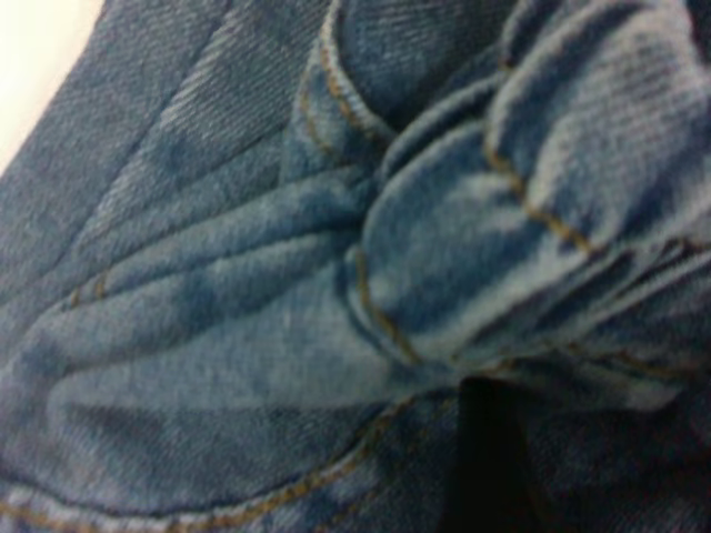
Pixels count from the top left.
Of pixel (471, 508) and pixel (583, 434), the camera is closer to pixel (471, 508).
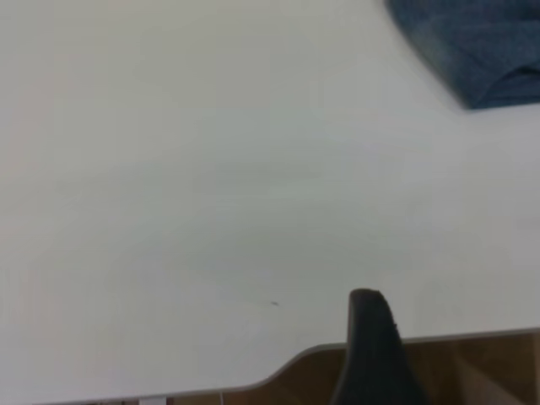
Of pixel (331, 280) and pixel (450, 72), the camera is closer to pixel (331, 280).
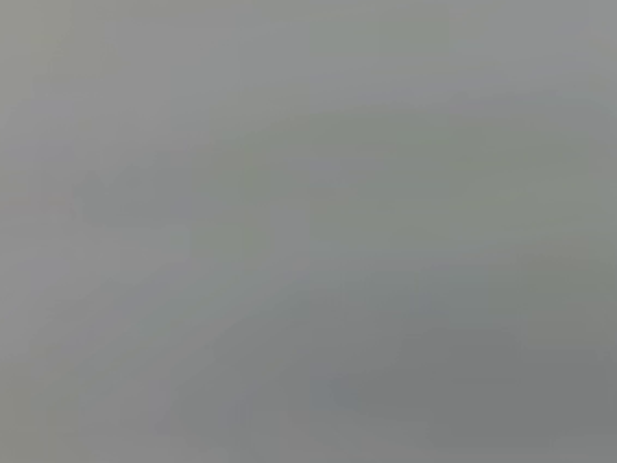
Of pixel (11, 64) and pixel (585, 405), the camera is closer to pixel (585, 405).
